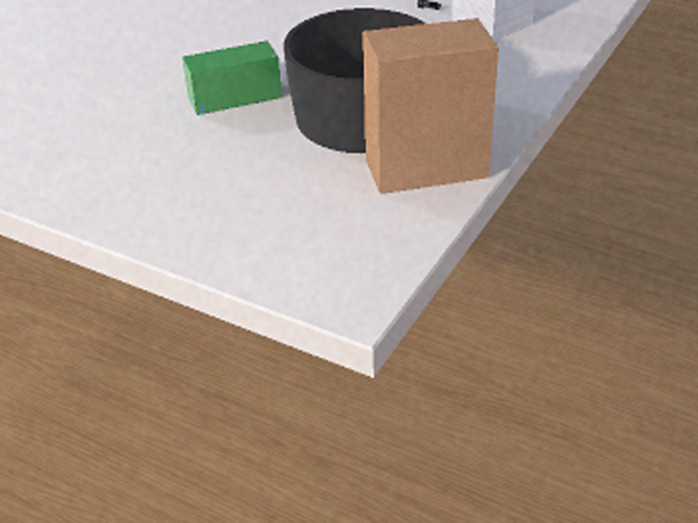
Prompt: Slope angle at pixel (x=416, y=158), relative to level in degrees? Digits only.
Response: 90

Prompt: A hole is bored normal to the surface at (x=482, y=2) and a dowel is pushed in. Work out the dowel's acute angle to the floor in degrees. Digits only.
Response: 0

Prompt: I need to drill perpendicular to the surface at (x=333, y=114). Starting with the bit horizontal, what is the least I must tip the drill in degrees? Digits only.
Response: 5

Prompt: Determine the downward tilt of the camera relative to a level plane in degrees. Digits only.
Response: 40

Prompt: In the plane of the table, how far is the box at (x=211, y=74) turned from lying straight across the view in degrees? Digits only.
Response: 20

